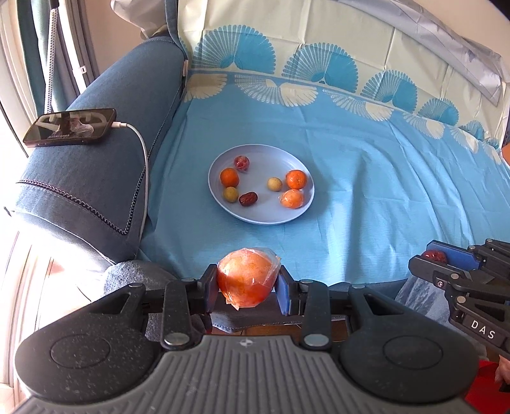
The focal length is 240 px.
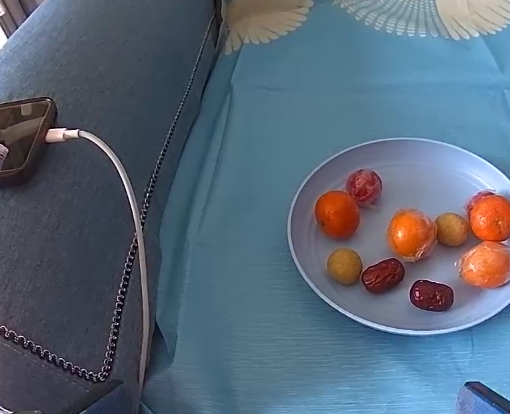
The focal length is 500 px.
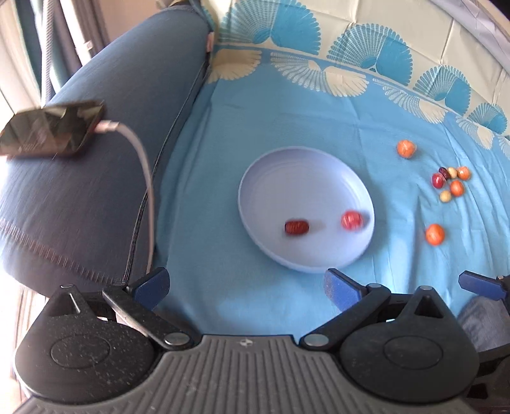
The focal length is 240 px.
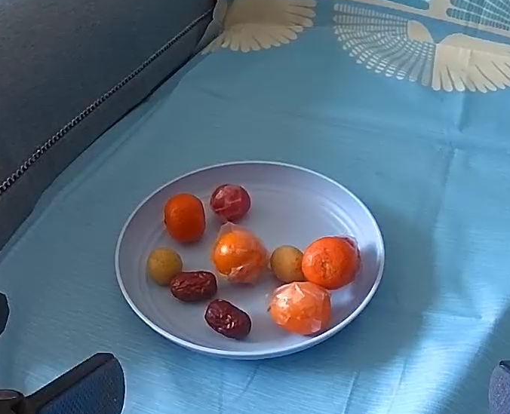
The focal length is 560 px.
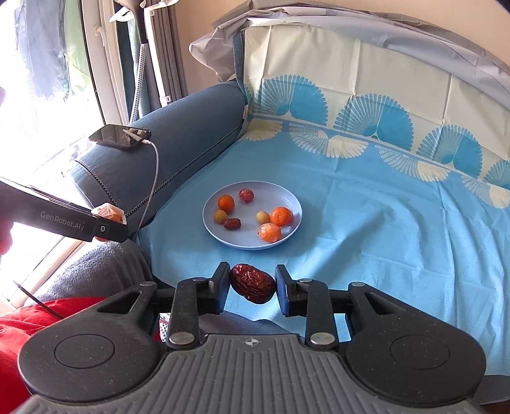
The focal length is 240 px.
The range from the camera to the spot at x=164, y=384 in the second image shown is 12.6 inches.
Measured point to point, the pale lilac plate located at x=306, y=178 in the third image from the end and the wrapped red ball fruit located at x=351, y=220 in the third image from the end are 3.7 inches apart.
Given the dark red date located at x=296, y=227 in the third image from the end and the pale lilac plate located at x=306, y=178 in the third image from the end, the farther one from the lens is the pale lilac plate.
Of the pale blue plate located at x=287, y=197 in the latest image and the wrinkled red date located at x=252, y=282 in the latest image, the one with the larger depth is the pale blue plate.
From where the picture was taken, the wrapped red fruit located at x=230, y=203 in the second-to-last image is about 17.4 inches away.
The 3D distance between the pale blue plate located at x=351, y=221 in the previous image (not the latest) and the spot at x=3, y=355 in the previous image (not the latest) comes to 10.9 inches.
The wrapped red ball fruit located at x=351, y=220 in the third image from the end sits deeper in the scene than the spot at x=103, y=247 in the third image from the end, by 4.1 inches.
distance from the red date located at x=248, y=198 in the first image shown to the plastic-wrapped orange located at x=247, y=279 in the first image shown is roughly 11.1 inches
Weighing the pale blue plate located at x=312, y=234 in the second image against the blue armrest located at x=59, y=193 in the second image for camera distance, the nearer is the blue armrest.
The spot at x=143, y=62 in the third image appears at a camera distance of 10.9 inches.
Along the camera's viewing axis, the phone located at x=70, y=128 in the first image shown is 10.3 inches out.
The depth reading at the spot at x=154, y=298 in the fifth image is 3.3 inches.
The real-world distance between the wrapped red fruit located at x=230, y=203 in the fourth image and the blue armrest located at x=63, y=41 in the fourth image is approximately 8.9 inches.
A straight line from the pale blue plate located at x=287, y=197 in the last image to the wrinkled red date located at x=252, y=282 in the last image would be 15.2 inches long.
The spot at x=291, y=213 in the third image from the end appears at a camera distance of 12.6 inches.
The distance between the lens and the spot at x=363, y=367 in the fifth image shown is 1.7 inches.
